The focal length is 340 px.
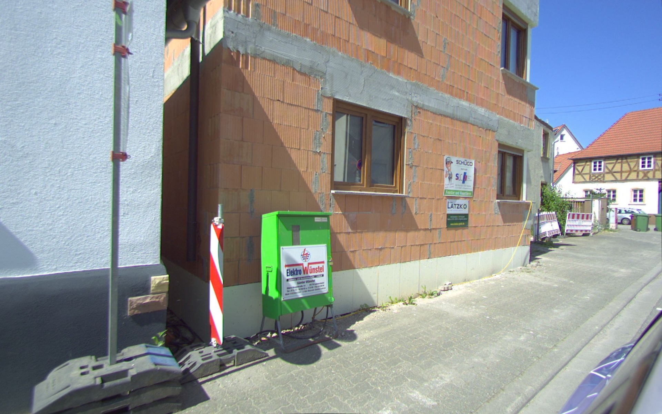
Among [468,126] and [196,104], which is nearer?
[196,104]

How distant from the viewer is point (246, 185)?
12.3 feet

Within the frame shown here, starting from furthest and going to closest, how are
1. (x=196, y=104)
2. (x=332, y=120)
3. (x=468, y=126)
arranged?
(x=468, y=126)
(x=332, y=120)
(x=196, y=104)

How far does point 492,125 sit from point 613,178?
1432 inches

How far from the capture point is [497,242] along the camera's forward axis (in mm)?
7345

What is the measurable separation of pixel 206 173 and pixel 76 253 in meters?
1.64

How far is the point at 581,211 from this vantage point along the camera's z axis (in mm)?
17543

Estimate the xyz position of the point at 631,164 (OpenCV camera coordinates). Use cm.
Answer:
(2900, -355, 3256)

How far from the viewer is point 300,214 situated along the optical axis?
4194 mm

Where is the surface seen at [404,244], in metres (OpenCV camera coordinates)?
(1.24, 0.64, 5.45)

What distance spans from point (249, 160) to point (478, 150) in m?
4.90

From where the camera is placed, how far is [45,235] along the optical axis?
2.34m

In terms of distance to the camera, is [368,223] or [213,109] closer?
[213,109]

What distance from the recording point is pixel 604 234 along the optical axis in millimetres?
16821

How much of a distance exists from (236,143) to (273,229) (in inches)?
39.6

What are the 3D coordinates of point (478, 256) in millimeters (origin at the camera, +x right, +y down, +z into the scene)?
(3060, 1034, 6887)

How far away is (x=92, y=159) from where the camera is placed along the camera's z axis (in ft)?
53.7

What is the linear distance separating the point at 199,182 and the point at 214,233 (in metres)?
0.62

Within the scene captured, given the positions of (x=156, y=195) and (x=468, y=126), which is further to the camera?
(x=468, y=126)

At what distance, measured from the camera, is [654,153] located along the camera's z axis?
1223 inches

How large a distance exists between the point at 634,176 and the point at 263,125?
41222 millimetres

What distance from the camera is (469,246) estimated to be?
664 centimetres

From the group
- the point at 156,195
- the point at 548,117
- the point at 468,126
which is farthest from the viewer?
the point at 548,117
